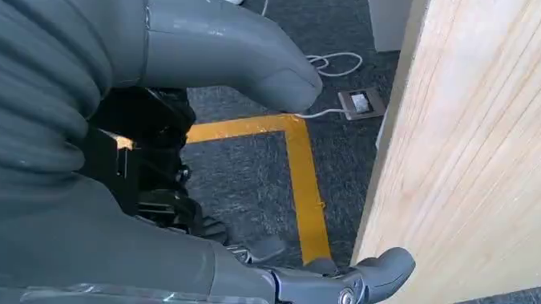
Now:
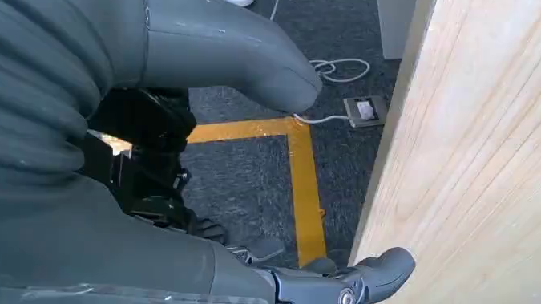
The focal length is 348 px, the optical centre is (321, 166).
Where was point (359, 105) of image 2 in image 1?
[354, 98]
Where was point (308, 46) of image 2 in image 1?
[301, 42]
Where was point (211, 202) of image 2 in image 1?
[212, 200]
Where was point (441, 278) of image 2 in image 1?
[445, 259]
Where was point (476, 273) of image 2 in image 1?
[479, 253]
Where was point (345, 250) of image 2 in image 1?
[347, 241]
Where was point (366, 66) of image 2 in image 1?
[359, 60]
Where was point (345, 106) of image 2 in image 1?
[339, 99]
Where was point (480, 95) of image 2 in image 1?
[482, 63]
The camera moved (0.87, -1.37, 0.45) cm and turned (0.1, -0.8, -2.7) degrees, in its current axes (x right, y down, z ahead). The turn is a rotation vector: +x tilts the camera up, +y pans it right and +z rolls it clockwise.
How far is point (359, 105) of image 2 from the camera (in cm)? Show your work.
In image 1: (354, 98)
Lens distortion: small
With the camera's turn undone = (354, 98) rotated by (-0.1, 0.8, 2.7) degrees = (362, 100)
Parallax in y = 100 - 105 = -5 px, too small to triangulate
Depth by eye ~ 98.1 cm
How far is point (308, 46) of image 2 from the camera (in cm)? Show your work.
In image 1: (301, 42)
Lens distortion: small
With the camera's turn undone = (301, 42) rotated by (-0.1, 0.8, 2.7) degrees = (312, 42)
Parallax in x = 312 - 308 = 4 px, too small to triangulate
Depth by eye ~ 110.9 cm
